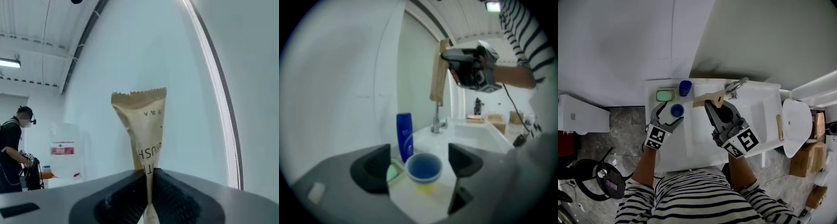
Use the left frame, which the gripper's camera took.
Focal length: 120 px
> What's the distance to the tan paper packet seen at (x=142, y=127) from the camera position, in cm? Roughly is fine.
I'd say 10 centimeters.
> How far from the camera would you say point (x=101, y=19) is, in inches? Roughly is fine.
Approximately 48 inches.
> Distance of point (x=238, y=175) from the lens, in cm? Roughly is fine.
About 29 centimeters.
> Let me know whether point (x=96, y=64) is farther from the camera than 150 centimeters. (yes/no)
No.
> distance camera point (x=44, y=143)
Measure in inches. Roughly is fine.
It's about 117 inches away.
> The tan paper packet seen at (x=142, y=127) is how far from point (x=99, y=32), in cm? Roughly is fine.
The distance is about 144 centimeters.
